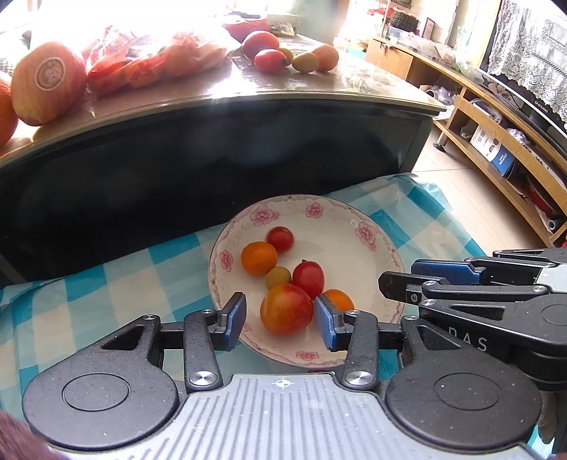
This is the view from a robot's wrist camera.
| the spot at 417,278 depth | 13.9 cm. |
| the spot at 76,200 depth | 18.9 cm. |
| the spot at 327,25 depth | 182.2 cm. |
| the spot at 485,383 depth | 4.7 cm. |
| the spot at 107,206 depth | 20.8 cm. |
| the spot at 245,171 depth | 25.3 cm. |
